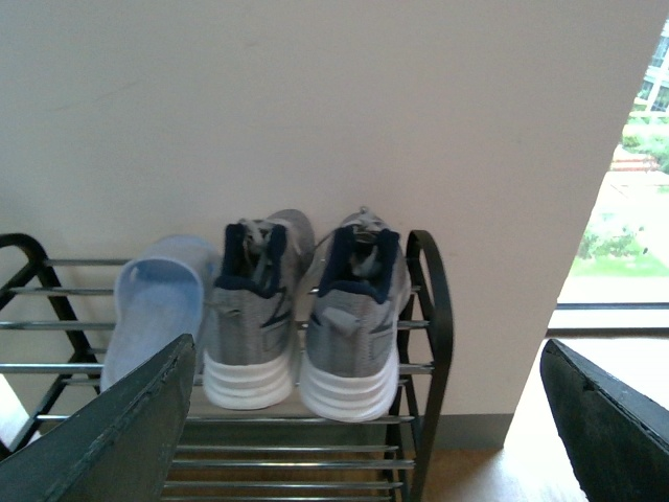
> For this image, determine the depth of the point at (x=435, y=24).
40.4 cm.
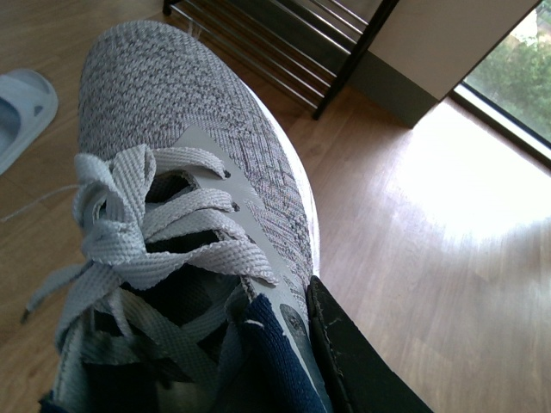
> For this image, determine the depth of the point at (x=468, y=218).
92.8 cm.
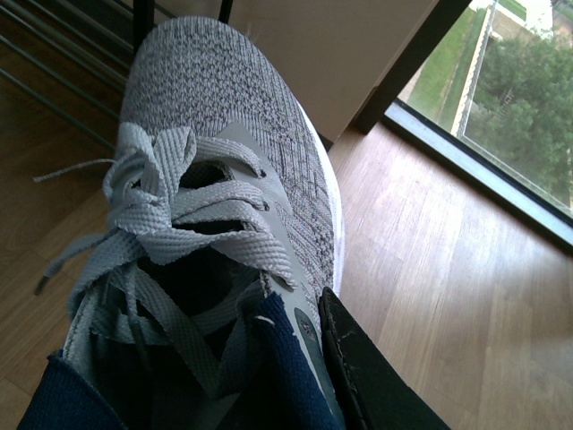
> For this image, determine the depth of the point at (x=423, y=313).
76.4 cm.
